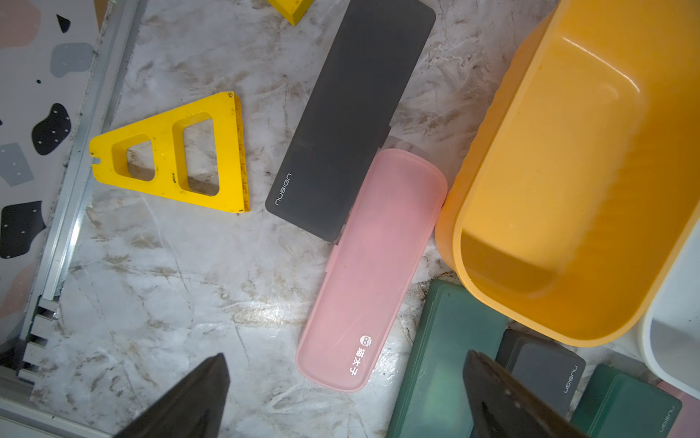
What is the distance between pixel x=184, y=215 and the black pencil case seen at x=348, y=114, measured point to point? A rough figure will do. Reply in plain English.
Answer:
It's about 7 in.
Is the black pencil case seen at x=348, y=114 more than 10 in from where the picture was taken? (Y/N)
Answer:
N
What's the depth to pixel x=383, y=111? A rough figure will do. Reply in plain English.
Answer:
Close to 8 in.
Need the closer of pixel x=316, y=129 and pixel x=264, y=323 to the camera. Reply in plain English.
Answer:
Pixel x=316, y=129, it seems.
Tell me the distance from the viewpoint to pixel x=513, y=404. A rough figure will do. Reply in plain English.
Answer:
It's 3 in away.
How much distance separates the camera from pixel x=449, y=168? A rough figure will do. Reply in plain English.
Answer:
Depth: 9 in.
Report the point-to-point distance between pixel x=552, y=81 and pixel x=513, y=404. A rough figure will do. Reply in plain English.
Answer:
Around 11 in.
